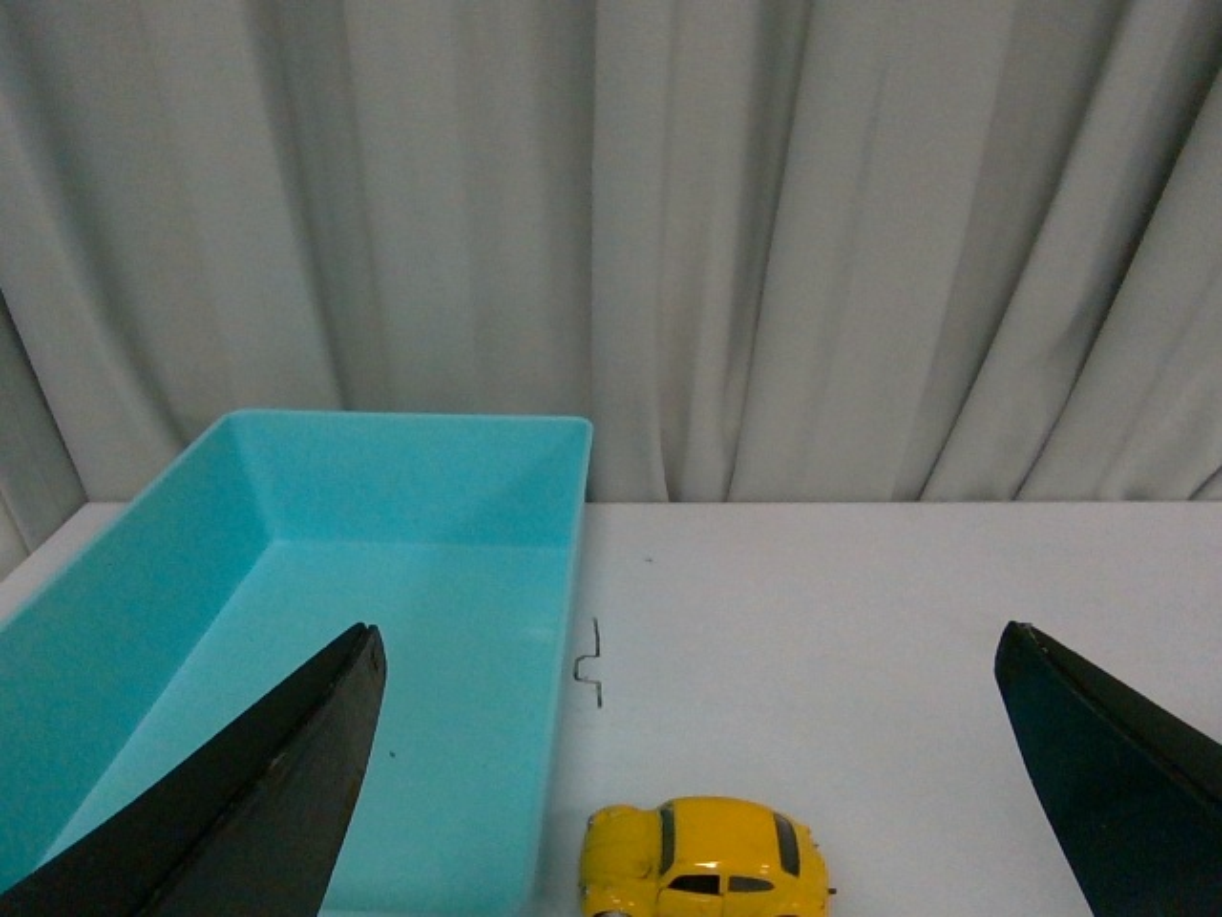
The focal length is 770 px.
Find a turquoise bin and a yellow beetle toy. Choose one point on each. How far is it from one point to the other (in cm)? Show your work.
Turquoise bin: at (287, 574), depth ≈ 51.6 cm
Yellow beetle toy: at (705, 856), depth ≈ 30.4 cm
Difference in the image plane ≈ 27.1 cm
Depth difference = 51.6 - 30.4 = 21.2 cm
Distance = sqrt(difference in the image plane^2 + depth difference^2) = sqrt(27.1^2 + 21.2^2) = 34.4 cm
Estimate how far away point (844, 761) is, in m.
0.40
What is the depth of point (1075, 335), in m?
0.53
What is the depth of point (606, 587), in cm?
51.6
